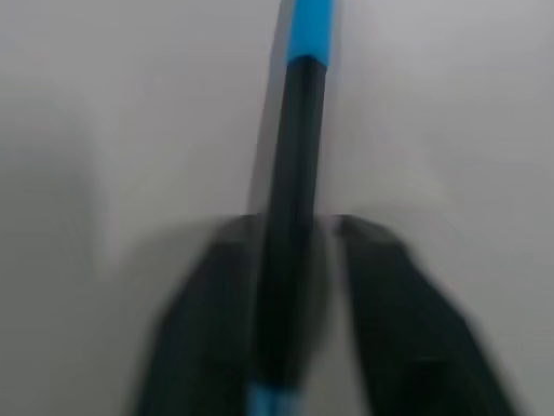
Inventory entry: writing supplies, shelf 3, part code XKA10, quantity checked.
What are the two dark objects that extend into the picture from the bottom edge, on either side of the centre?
They appear to be the fingers of the gripper.

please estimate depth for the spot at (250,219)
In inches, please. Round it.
Approx. 4 inches

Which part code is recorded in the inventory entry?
XKA10

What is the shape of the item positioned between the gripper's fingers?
It is long, thin and straight, like a rod.

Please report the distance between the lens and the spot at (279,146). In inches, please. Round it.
Approx. 4 inches

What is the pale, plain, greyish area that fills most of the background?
It is a smooth, light grey surface on which the slender item appears to rest.

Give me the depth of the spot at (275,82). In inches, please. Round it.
Approx. 5 inches

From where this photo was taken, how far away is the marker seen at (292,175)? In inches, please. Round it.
Approx. 4 inches

